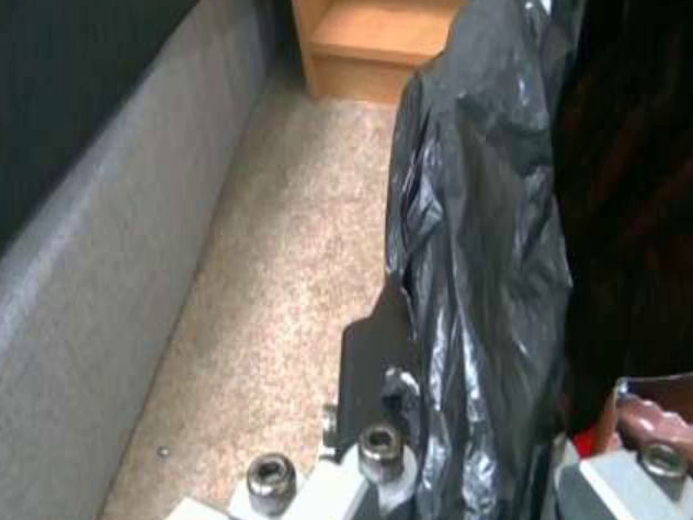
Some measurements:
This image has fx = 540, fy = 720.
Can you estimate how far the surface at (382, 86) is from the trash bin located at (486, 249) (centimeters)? 62.5 centimeters
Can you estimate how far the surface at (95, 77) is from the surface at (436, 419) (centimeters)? 39.9 centimeters
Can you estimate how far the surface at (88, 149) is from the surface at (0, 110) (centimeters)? 8.7 centimeters
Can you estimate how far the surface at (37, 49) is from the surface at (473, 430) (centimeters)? 37.2 centimeters
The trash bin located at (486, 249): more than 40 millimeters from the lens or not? yes
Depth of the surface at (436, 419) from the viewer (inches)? 3.8 inches
